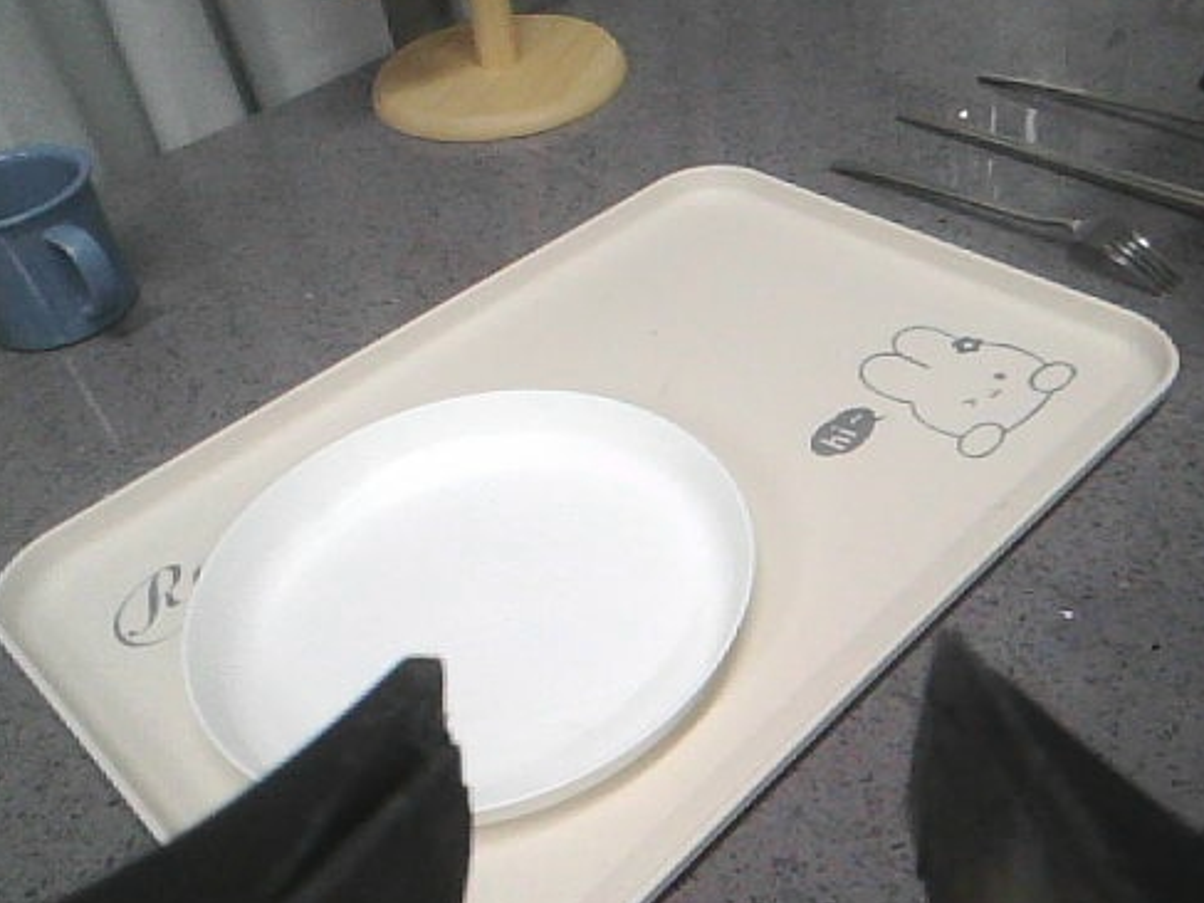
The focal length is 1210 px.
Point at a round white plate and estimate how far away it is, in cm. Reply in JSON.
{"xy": [545, 540], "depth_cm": 42.5}
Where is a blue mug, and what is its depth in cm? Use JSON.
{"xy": [18, 226], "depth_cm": 51.5}
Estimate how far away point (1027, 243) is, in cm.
53.5
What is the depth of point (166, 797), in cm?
36.2
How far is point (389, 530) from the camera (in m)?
0.438
